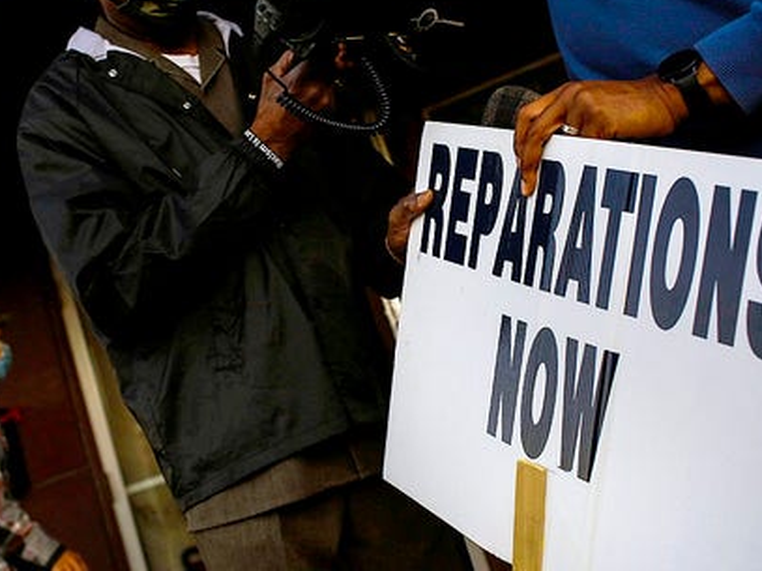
The estimated depth of the black jacket near [210, 263] from the camera is 7 ft.
